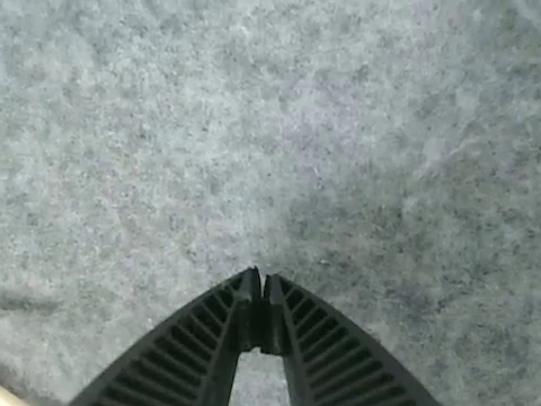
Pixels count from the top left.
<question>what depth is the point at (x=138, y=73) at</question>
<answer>15.5 centimetres</answer>
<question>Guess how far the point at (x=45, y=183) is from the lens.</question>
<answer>15.6 centimetres</answer>
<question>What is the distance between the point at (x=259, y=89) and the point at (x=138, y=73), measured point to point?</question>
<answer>3.7 centimetres</answer>
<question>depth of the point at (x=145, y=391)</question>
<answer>9.1 centimetres</answer>
